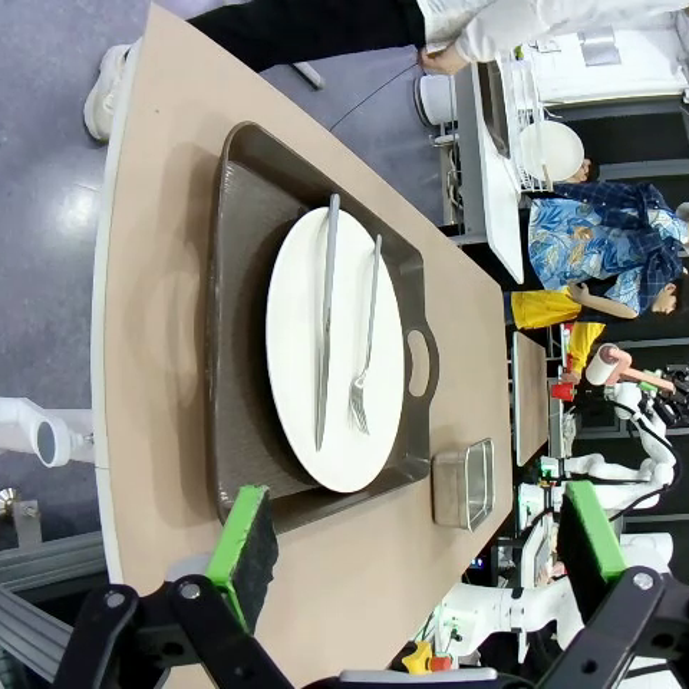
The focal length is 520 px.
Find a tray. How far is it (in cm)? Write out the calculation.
Location: (266, 185)
Edge pixels: (322, 174), (322, 517)
Span in pixels = 517 - 174 = 343 px
Actual span ~ 28.7 cm
Distance = focal length * actual span / span in pixels = 520 * 28.7 / 343 = 43.5 cm
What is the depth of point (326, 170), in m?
0.495
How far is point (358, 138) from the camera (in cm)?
252.4
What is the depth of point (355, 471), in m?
0.471
